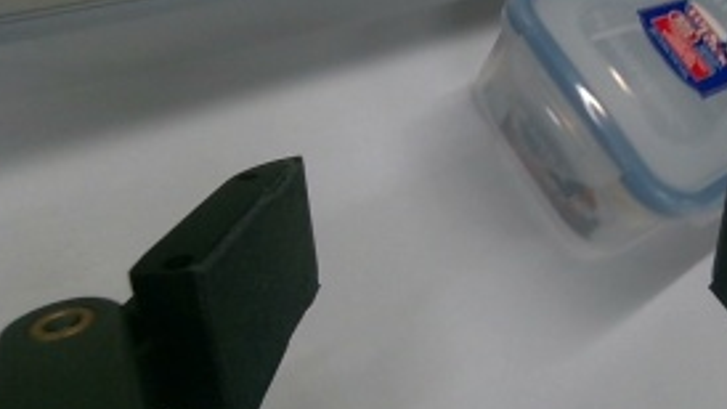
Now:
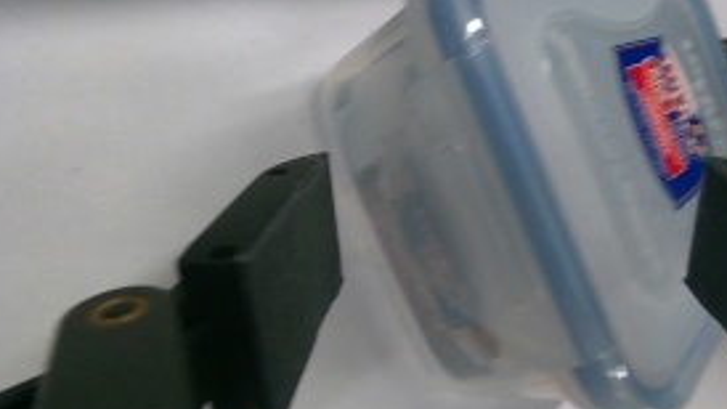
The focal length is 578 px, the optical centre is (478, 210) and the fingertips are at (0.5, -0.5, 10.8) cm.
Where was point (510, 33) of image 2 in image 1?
[556, 19]
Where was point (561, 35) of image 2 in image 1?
[595, 14]
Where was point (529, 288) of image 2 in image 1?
[589, 145]
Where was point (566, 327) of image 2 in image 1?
[611, 156]
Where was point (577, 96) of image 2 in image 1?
[609, 44]
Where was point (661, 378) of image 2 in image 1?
[696, 186]
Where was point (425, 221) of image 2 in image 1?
[537, 134]
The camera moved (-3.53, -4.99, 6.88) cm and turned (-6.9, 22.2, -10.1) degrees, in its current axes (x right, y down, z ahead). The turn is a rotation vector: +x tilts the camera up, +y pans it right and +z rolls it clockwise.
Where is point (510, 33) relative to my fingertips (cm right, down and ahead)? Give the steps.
Same point in image 1: (556, 19)
Lens distortion: small
Without the rotation = (556, 19) rotated by (6.9, -22.2, 10.1) degrees = (369, -68)
Shift in x = 369 - 510 = -141 px
Pixels from centre = 369 - 478 = -109 px
Depth = (focal length × move right - pixels from centre × move ahead) / shift = (578 × (-3.53) - (-109) × 6.88) / (-141) = (-2040.34 - (-749.92)) / (-141) = -1290.42 / (-141) = 9.2 cm
Right of the camera = (x - centre x) × depth / focal length = (510 - 478) × 9.2 / 578 = 0.5 cm
Down from the camera = (y - centre y) × depth / focal length = (33 - 210) × 9.2 / 578 = -2.8 cm
From the fingertips = (right, down, depth) - fingertips = (0.5, -2.8, 9.2) - (0.5, -0.5, 10.8) = (0.0, -2.3, -1.6) cm
Would the fingertips close on that exact spot? no
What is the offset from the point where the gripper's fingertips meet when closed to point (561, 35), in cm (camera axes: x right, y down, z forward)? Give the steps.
Same point in image 1: (595, 14)
Lens distortion: small
Without the rotation = (595, 14) rotated by (6.9, -22.2, 10.1) degrees = (410, -59)
Shift in x = 410 - 561 = -151 px
Pixels from centre = 410 - 478 = -68 px
Depth = (focal length × move right - pixels from centre × move ahead) / shift = (578 × (-3.53) - (-68) × 6.88) / (-151) = (-2040.34 - (-467.84)) / (-151) = -1572.5 / (-151) = 10.4 cm
Right of the camera = (x - centre x) × depth / focal length = (561 - 478) × 10.4 / 578 = 1.5 cm
Down from the camera = (y - centre y) × depth / focal length = (35 - 210) × 10.4 / 578 = -3.1 cm
From the fingertips = (right, down, depth) - fingertips = (1.5, -3.1, 10.4) - (0.5, -0.5, 10.8) = (1.0, -2.6, -0.4) cm
Would the fingertips close on that exact spot? no
